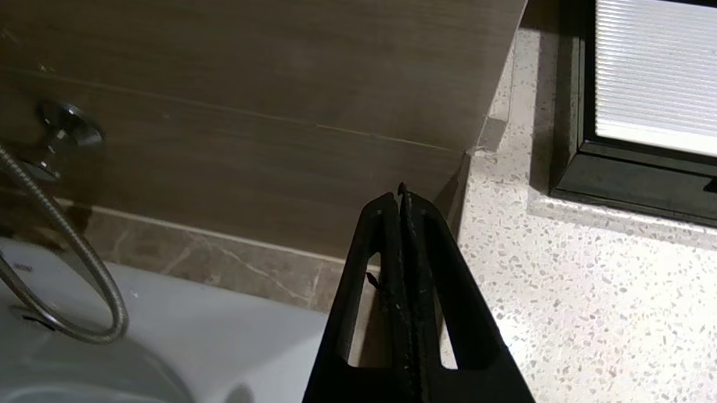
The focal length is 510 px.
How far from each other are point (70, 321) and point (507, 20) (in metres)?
0.542

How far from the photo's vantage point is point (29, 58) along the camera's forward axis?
42.7cm

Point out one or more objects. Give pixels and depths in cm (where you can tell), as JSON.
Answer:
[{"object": "bench", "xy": [638, 340], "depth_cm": 32.5}, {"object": "bathtub", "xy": [12, 386]}]

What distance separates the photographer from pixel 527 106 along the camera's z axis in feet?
1.413

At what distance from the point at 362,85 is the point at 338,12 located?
0.198ft

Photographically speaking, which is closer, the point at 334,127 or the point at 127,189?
the point at 334,127

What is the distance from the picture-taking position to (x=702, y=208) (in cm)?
35.4

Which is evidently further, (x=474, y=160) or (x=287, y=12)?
(x=474, y=160)

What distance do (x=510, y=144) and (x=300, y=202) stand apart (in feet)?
0.716

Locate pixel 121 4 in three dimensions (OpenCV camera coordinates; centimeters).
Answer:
(-16.2, -13.5, 35.4)

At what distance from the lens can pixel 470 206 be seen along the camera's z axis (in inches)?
14.91

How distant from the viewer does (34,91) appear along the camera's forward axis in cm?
46.5

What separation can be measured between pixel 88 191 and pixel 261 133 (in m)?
0.310

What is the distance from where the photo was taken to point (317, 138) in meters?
0.432

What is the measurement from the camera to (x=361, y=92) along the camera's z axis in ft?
1.232

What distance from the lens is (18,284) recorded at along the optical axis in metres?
0.544

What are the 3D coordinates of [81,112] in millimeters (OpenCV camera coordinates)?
(-257, -83, 476)

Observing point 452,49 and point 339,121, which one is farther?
point 339,121
